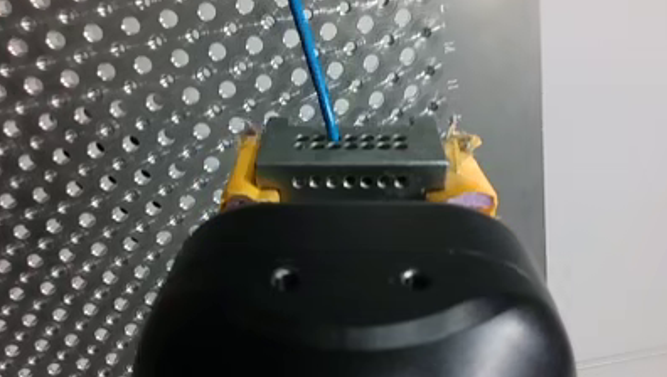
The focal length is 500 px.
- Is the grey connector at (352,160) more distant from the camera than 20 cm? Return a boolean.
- false
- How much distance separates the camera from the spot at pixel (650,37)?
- 28.3 cm
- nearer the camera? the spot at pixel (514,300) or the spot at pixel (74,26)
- the spot at pixel (514,300)
